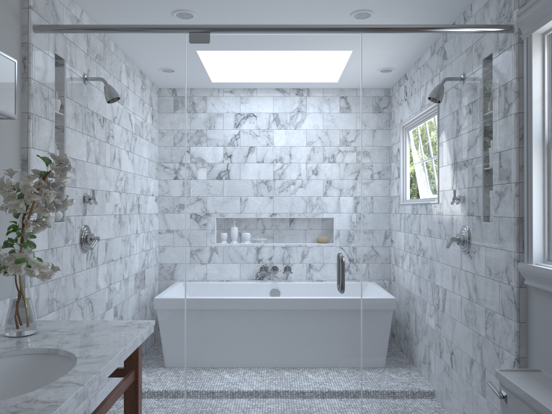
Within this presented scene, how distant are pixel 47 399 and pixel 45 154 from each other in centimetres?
460

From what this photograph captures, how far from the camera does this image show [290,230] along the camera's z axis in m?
6.49

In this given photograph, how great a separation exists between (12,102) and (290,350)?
3916 mm

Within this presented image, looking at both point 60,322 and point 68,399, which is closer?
point 68,399

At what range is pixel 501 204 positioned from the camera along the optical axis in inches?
199

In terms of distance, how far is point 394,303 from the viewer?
5456mm

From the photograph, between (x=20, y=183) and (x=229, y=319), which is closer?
(x=20, y=183)

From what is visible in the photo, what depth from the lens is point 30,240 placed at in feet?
7.28

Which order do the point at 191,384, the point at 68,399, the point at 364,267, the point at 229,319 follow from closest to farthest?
the point at 68,399
the point at 191,384
the point at 229,319
the point at 364,267

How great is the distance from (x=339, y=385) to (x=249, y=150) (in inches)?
138

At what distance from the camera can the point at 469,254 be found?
16.5 ft

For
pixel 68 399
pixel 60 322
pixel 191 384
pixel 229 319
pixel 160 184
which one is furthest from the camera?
pixel 160 184

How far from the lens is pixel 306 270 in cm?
618

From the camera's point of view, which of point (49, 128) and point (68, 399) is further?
point (49, 128)

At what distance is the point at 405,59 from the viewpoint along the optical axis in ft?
22.4

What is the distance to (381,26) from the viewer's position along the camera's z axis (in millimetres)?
2237

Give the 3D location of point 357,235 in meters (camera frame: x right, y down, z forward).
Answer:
(1.10, 0.39, 6.44)

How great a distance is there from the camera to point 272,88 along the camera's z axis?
734 cm

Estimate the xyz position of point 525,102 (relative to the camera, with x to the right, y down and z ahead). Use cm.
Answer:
(113, -47, 216)

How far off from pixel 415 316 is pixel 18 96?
15.4 ft

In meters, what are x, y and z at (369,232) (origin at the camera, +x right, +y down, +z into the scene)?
(1.27, 0.35, 6.48)

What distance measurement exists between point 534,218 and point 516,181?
202 mm

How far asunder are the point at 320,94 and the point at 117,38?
9.88ft
